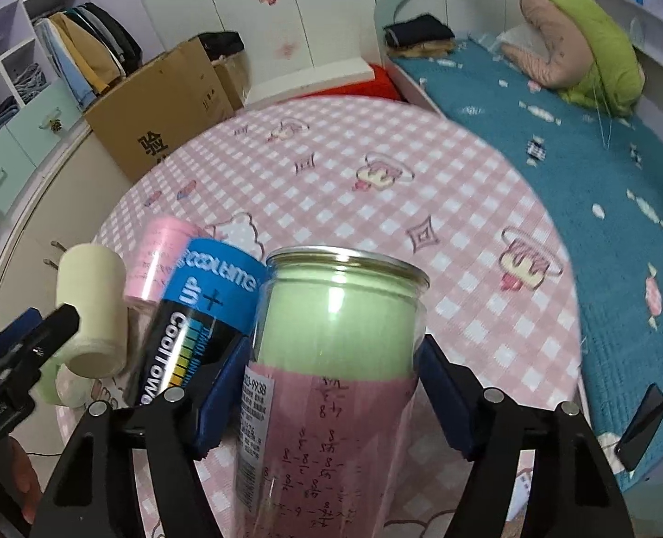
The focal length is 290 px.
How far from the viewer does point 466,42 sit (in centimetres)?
109.7

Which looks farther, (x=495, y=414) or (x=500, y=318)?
(x=500, y=318)

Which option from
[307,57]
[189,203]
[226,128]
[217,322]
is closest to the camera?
[217,322]

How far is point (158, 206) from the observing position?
0.308m

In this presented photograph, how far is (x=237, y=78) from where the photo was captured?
1.092 meters

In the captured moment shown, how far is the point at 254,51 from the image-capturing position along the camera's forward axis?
3.771 ft

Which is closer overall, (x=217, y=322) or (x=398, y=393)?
(x=398, y=393)

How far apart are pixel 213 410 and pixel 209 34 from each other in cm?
148.4

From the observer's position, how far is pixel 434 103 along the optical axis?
2.697ft

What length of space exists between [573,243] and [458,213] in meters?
0.466

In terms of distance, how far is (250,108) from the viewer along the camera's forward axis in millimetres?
1162

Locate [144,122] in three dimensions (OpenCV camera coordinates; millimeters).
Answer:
(-655, -512, 747)

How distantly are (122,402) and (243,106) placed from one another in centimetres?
133.8

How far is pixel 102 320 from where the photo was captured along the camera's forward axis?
6.60 inches

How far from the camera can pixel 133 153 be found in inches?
33.22

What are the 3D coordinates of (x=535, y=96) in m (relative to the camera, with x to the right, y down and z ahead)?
(0.788, -0.662, 0.738)

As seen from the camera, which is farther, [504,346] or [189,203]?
[189,203]

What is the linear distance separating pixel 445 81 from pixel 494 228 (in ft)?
3.323

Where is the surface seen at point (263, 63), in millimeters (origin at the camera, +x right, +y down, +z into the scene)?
(-367, -1106, 1219)

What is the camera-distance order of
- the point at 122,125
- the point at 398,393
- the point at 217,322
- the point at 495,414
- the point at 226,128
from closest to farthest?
1. the point at 495,414
2. the point at 398,393
3. the point at 217,322
4. the point at 226,128
5. the point at 122,125

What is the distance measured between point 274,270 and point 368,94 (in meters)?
1.329

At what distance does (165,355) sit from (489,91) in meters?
1.166

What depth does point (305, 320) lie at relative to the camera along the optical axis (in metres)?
0.087
